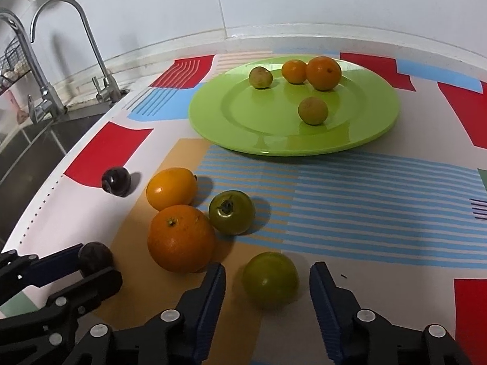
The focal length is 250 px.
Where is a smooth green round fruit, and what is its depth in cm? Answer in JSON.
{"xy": [271, 278], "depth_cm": 11.2}
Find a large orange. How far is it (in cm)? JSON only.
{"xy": [181, 238], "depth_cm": 12.3}
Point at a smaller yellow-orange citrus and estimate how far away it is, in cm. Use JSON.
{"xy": [171, 189], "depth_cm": 15.5}
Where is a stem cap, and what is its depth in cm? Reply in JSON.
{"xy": [227, 205], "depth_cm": 13.8}
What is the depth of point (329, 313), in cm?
8.0
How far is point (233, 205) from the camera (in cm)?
13.8
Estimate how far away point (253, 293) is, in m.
0.115
